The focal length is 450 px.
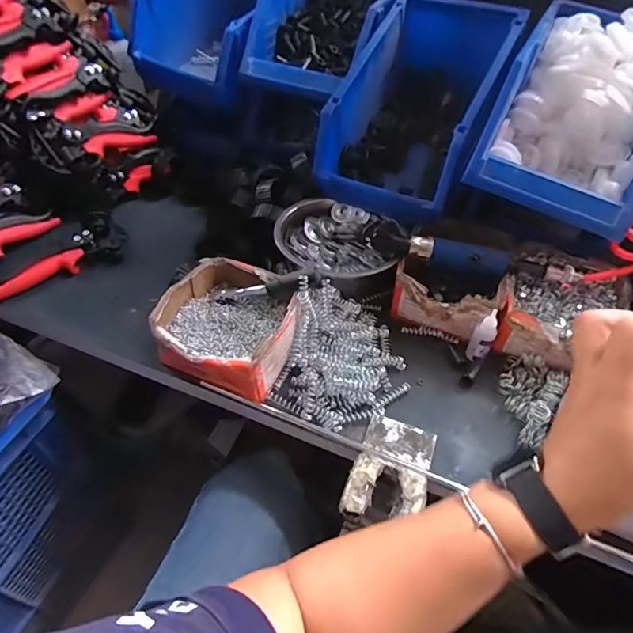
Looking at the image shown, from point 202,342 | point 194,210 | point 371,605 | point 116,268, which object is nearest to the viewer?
point 371,605

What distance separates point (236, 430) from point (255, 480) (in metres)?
0.422

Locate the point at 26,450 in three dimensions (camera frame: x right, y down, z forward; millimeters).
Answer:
(-408, 189, 620)

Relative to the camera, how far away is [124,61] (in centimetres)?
84.3

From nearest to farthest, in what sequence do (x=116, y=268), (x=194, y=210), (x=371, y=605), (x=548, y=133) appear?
(x=371, y=605) < (x=548, y=133) < (x=116, y=268) < (x=194, y=210)

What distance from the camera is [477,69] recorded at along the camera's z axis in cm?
73.5

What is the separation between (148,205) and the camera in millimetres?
795

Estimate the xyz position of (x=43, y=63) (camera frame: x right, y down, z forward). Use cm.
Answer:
(-43.2, -40.1, 71.1)

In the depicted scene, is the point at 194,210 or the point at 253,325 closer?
the point at 253,325

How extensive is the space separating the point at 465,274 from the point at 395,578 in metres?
0.421

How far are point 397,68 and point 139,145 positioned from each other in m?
0.471

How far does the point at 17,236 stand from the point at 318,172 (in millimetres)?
474

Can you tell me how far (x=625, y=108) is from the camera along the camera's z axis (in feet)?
1.844

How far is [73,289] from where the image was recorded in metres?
0.643

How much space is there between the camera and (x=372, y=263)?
62.0 centimetres

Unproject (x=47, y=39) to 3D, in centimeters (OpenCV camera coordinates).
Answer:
(-42.9, -44.1, 71.7)

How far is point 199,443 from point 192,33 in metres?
0.886

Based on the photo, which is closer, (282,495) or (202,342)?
(202,342)

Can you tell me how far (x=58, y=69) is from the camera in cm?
72.8

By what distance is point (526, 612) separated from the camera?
55.9 centimetres

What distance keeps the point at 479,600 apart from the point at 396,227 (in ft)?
1.580

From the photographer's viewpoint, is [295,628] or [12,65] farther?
[12,65]

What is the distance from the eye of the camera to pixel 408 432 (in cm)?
50.2
